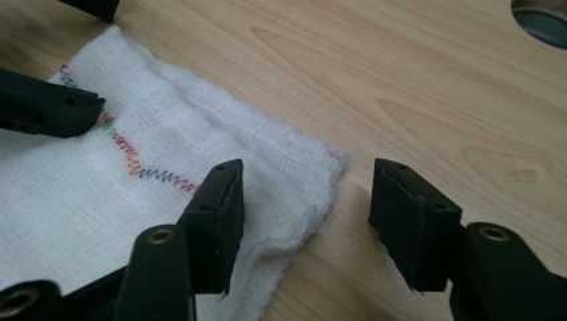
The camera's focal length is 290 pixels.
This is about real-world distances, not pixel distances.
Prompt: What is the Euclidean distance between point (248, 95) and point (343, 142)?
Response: 1.9 inches.

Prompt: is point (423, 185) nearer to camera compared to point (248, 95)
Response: Yes.

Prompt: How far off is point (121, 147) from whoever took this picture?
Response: 4.3 inches.

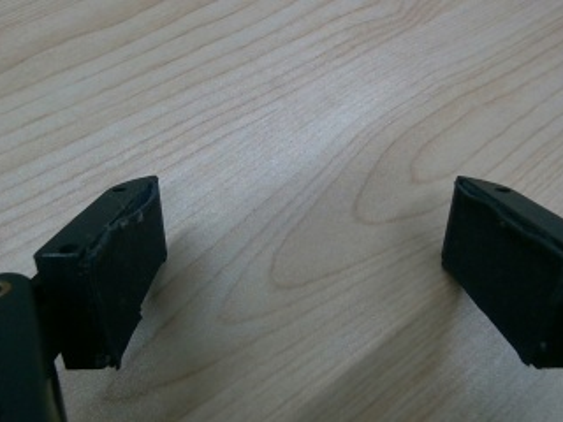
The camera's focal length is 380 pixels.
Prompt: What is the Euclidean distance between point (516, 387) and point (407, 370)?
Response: 0.9 inches.

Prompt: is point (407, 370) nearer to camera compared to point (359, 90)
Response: Yes.

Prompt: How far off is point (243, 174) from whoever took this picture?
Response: 4.4 inches.

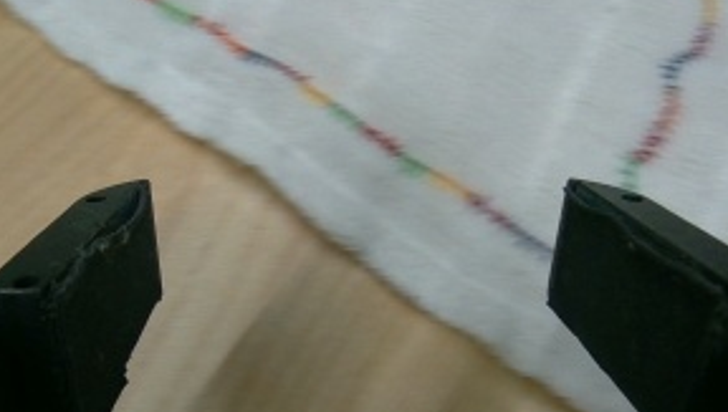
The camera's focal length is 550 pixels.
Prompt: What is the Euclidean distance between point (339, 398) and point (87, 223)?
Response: 2.5 inches.

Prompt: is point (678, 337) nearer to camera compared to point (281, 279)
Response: Yes.

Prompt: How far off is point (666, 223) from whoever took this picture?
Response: 3.2 inches.

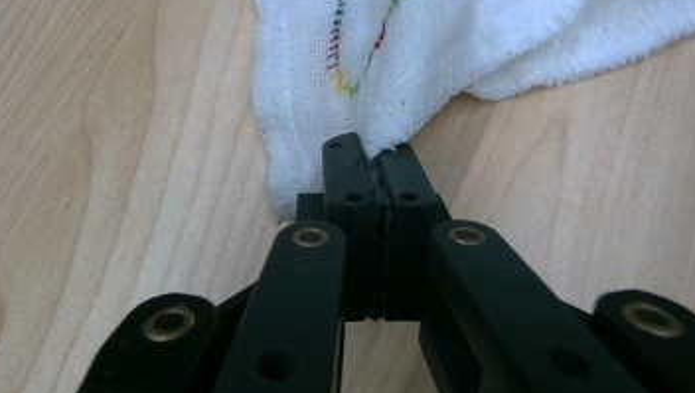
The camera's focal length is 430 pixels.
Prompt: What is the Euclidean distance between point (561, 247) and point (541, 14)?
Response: 2.3 inches.

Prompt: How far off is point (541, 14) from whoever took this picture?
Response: 4.2 inches.

